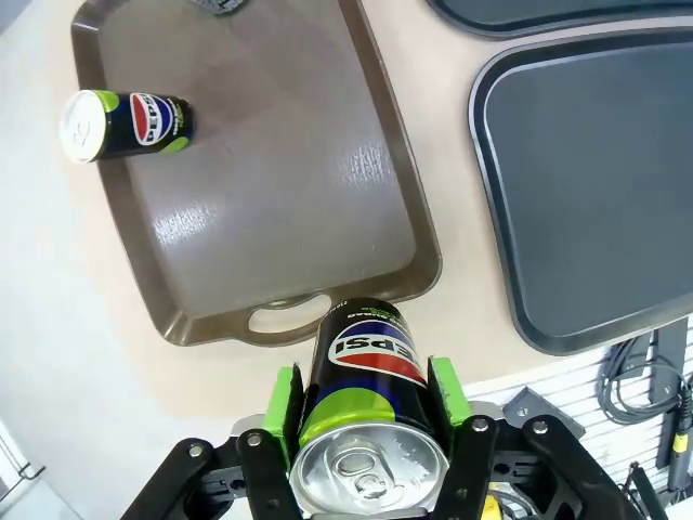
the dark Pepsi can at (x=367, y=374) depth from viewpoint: 0.129 meters
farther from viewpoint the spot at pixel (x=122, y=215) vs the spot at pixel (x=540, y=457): The spot at pixel (x=122, y=215)
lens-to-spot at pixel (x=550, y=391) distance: 0.506 meters
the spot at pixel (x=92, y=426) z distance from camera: 0.517 meters
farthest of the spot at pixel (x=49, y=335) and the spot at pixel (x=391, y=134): The spot at pixel (x=49, y=335)
